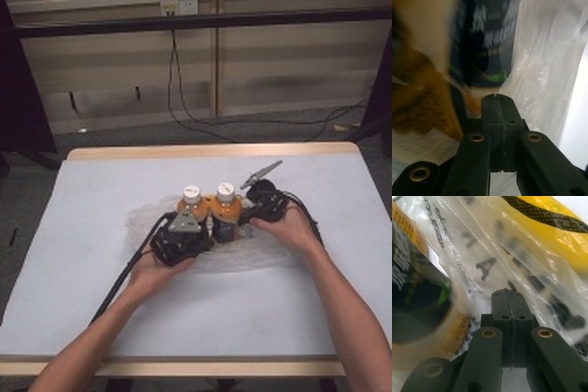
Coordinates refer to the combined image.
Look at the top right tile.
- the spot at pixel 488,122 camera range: 7.9 centimeters
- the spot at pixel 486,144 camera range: 6.5 centimeters
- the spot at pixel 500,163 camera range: 8.1 centimeters
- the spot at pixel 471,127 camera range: 9.3 centimeters
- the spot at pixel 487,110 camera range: 9.1 centimeters
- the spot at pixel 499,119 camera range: 8.2 centimeters
